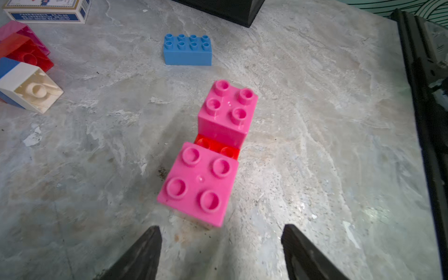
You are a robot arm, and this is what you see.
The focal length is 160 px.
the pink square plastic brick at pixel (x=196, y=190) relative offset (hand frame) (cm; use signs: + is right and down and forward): [-1.2, -3.6, -0.6]
